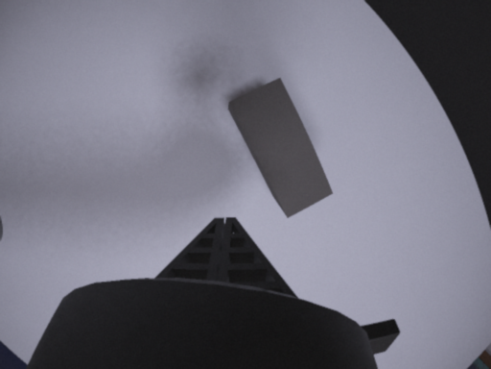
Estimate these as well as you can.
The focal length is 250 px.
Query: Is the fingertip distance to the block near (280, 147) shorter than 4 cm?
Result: no
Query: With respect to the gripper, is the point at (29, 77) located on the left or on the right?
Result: left
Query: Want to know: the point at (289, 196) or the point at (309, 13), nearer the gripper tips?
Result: the point at (289, 196)
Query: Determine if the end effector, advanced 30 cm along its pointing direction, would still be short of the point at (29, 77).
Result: no
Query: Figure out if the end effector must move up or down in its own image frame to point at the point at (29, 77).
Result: up
